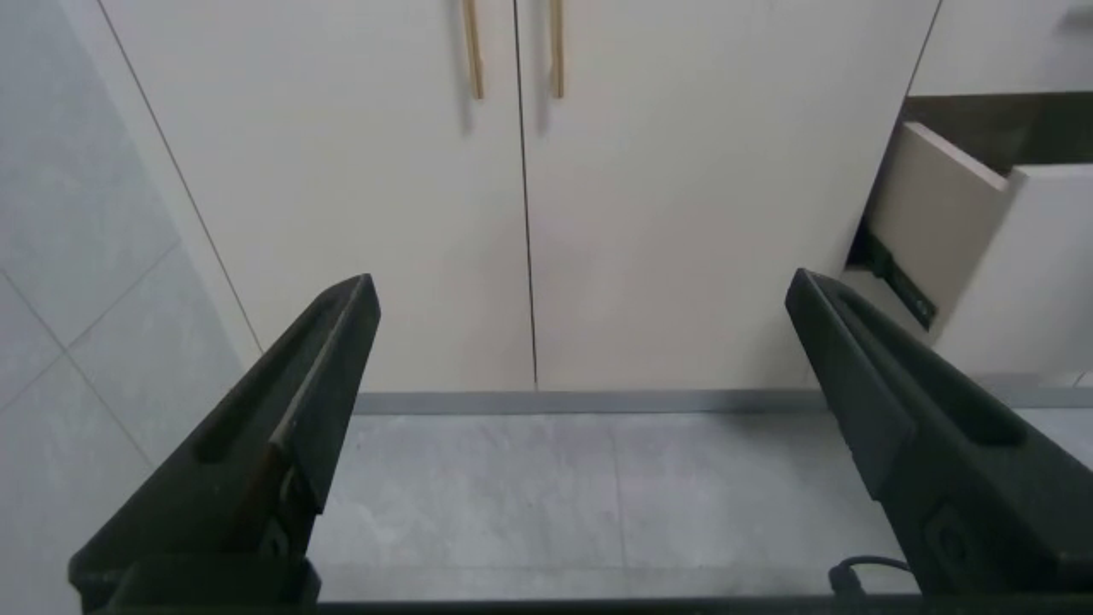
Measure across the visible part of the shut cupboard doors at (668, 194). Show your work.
True size ≈ 41.1 cm
Edge pixels: (528, 194), (866, 194)
Size in the image = 866 − 528 = 338 px
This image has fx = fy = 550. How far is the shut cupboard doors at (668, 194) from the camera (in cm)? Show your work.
Depth = focal length × true size / size in the image = 550 × 41.1 / 338 = 66.9 cm
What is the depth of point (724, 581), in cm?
75.3
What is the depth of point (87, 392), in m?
0.539
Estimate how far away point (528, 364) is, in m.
0.847
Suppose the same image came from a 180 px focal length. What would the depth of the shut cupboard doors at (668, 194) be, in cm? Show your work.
Depth = focal length × true size / size in the image = 180 × 41.1 / 338 = 21.9 cm
